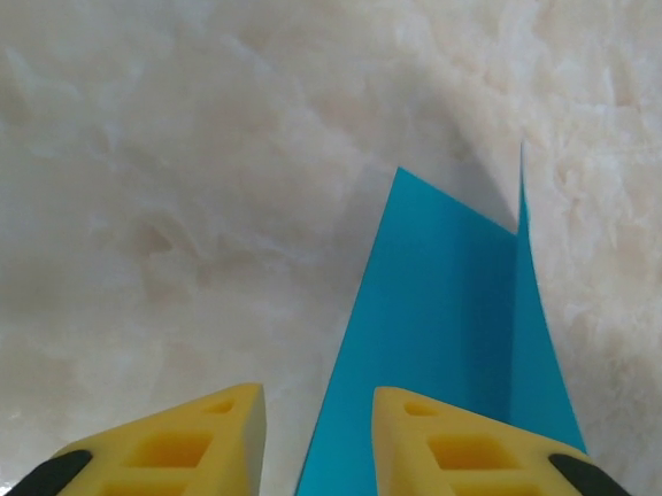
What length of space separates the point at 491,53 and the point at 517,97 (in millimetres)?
28

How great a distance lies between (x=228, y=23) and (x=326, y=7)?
44mm

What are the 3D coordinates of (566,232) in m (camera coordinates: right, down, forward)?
(0.139, -0.009, 0.269)

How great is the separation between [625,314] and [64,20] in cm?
35.1

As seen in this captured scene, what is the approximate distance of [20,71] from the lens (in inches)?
4.98

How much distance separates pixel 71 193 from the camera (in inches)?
5.32

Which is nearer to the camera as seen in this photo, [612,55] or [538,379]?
[538,379]

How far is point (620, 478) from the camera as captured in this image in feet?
1.024

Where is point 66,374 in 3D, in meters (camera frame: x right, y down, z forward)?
(-0.082, 0.039, 0.137)

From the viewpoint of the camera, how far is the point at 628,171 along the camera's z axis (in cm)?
30.3

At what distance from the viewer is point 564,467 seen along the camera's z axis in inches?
2.45

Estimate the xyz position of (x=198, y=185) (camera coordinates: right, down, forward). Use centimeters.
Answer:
(-4.6, -2.2, 15.5)

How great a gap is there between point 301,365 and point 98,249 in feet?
0.286

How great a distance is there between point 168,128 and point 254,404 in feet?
0.342

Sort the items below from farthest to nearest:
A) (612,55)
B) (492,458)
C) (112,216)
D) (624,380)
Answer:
1. (624,380)
2. (612,55)
3. (112,216)
4. (492,458)

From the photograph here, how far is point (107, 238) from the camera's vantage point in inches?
5.54

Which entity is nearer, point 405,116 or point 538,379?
point 405,116

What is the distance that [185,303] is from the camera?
0.155 meters

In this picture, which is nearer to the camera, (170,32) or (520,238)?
(170,32)

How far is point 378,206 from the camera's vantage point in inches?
7.73

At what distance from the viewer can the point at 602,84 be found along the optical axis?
0.282 meters

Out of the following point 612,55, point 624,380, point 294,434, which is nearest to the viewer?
point 294,434

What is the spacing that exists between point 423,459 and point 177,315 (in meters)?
0.111
